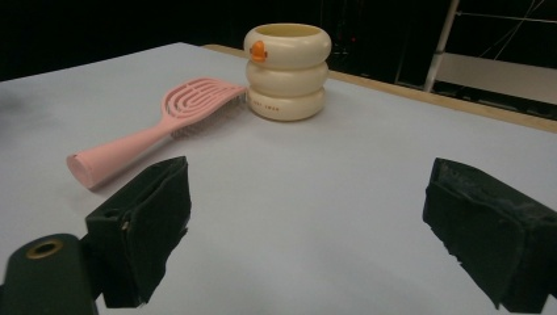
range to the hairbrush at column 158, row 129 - 29 cm.
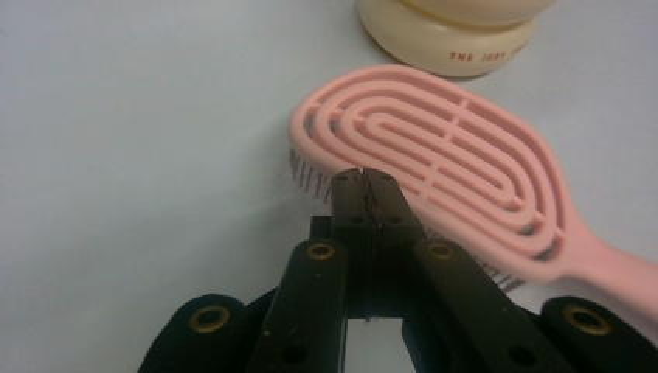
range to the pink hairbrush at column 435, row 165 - 11 cm.
